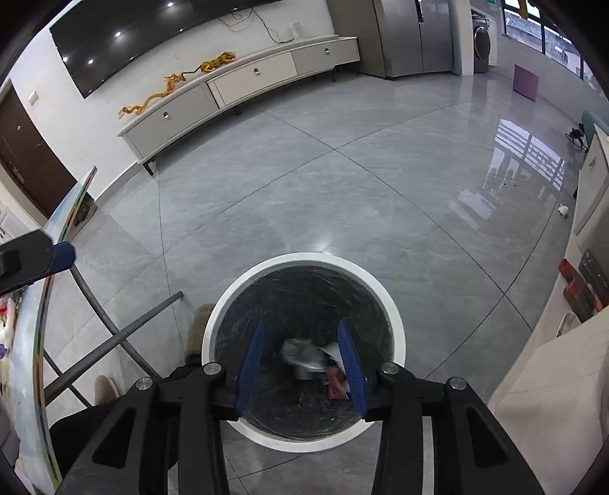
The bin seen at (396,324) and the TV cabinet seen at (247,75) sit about 162.7cm from each other.
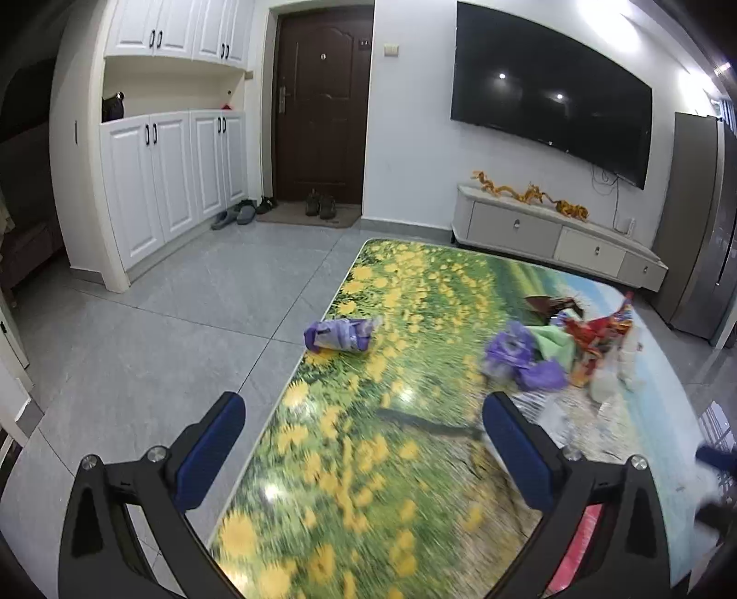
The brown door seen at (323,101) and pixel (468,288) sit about 236.7cm from each other.
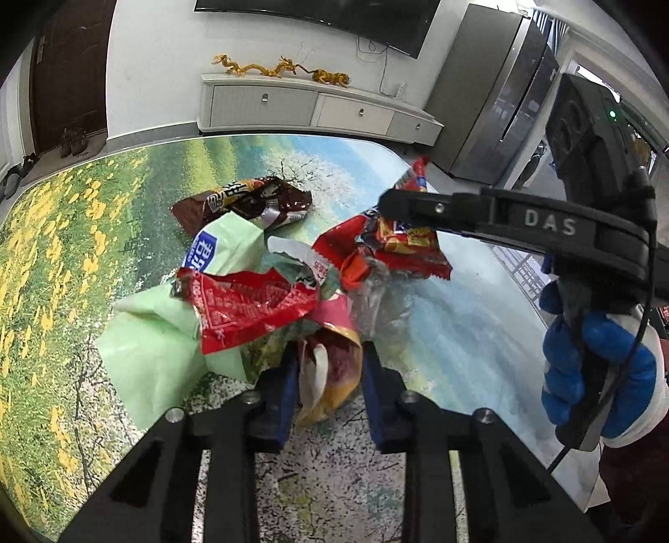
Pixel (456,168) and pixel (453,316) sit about 213.6cm from each other.
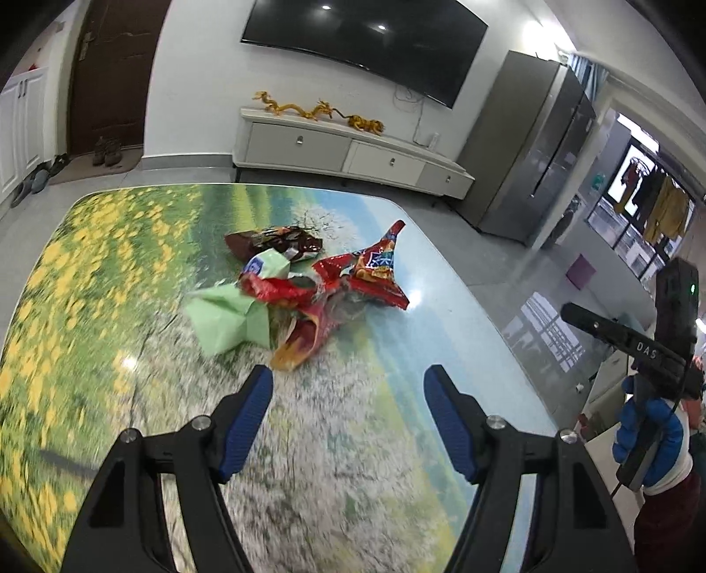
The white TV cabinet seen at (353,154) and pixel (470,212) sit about 119.6cm from each other.
